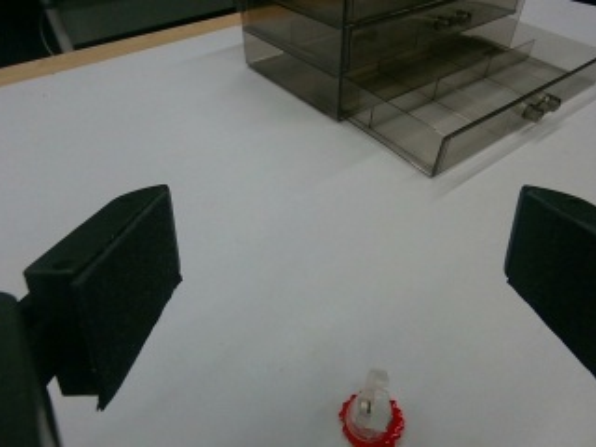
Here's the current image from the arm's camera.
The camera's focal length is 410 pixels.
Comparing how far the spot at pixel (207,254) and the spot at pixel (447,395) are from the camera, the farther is the spot at pixel (207,254).
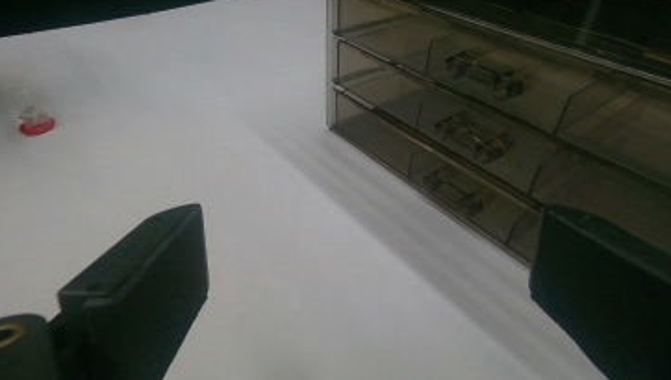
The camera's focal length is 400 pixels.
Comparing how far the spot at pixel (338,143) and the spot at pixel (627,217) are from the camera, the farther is the spot at pixel (338,143).
